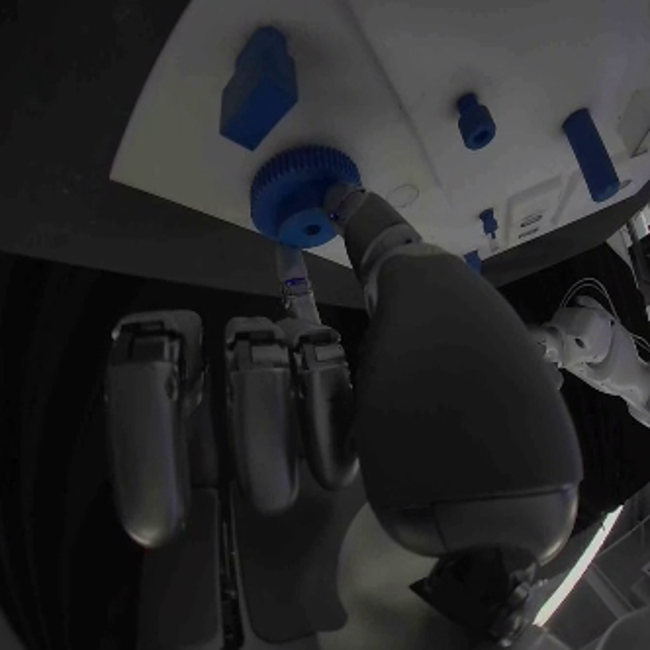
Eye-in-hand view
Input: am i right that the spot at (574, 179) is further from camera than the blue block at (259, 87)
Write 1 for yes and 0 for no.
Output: 1
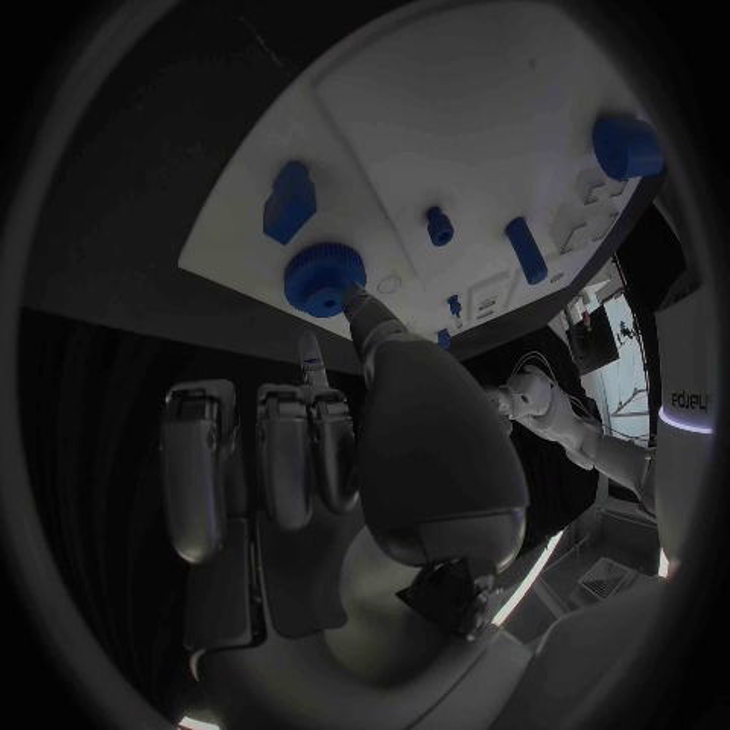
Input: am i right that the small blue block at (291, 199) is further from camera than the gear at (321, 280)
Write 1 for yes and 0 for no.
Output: 0
